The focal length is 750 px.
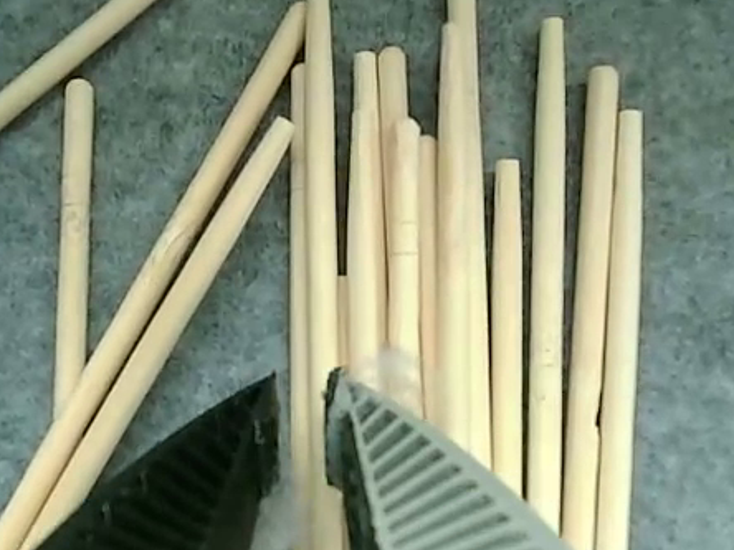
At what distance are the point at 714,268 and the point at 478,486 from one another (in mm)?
71

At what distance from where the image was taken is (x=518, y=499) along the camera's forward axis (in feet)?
0.320

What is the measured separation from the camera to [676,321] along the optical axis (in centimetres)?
14.2

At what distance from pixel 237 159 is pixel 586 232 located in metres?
0.065

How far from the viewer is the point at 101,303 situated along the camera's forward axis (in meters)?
0.138

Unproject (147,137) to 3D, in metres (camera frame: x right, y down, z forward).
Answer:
(-0.042, -0.026, 0.141)

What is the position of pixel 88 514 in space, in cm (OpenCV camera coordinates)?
(-3.5, 3.0, 9.3)

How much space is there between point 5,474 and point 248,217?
0.212 ft

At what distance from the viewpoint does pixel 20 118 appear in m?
0.141

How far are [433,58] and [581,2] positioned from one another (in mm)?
29

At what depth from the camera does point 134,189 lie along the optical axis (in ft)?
0.460

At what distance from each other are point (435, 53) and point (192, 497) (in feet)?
0.305

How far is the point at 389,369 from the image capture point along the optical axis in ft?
0.434

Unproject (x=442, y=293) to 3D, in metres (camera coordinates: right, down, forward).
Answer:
(0.013, 0.003, 0.134)

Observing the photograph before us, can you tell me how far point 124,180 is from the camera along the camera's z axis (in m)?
0.140

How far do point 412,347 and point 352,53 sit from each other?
0.188ft

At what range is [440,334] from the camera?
13.3 centimetres

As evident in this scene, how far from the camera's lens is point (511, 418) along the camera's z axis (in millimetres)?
135
